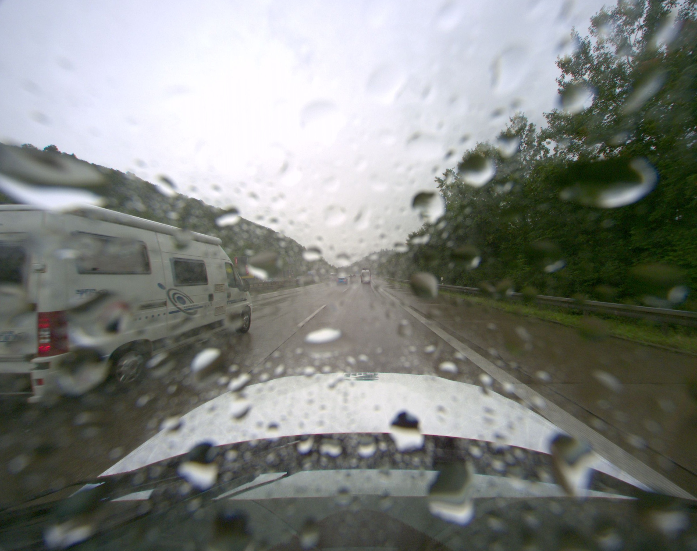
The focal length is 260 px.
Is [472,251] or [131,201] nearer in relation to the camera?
[131,201]

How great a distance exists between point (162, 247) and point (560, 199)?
1630cm

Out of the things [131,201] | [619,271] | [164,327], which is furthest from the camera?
[619,271]

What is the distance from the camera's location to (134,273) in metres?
3.79

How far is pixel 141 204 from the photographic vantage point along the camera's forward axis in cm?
396

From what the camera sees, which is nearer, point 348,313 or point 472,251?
point 348,313

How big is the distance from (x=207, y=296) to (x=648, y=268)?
13.4 metres

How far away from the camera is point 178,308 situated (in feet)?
15.0

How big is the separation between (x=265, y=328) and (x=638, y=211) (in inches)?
588

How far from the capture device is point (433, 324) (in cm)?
776

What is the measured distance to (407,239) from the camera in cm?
5123

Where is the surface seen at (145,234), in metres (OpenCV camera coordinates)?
(-3.21, -0.61, 4.03)

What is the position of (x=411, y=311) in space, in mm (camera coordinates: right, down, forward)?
(2311, 1478, 10300)

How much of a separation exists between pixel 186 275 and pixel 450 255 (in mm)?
26937

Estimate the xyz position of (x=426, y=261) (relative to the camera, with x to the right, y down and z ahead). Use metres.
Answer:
(11.26, -1.85, 40.04)

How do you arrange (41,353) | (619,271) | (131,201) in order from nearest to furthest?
(41,353) < (131,201) < (619,271)

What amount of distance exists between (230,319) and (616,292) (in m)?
14.7

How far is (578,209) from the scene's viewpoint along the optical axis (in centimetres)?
1347

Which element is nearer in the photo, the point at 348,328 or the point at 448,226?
the point at 348,328

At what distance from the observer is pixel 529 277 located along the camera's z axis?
15.8m

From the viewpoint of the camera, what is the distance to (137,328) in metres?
3.68

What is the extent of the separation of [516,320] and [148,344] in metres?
10.3

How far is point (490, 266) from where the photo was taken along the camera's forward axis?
19857 mm
